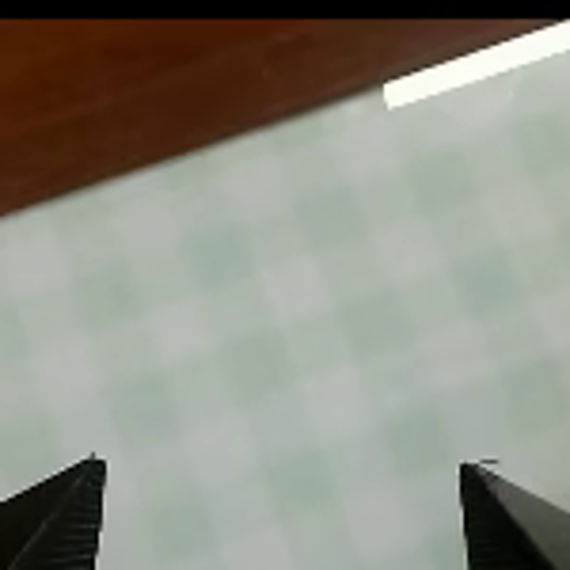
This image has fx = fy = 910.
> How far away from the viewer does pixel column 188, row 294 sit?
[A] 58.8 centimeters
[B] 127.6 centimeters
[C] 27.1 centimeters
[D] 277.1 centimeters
A
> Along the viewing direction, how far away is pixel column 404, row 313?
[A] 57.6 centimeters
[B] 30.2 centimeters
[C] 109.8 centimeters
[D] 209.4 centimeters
A
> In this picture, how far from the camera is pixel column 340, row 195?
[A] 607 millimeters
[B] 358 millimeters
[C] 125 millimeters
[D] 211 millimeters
A
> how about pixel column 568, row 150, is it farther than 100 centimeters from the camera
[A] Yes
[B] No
B
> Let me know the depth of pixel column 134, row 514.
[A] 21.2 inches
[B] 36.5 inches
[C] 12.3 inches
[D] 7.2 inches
A
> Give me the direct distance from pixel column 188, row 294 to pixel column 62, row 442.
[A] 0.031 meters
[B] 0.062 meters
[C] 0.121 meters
C
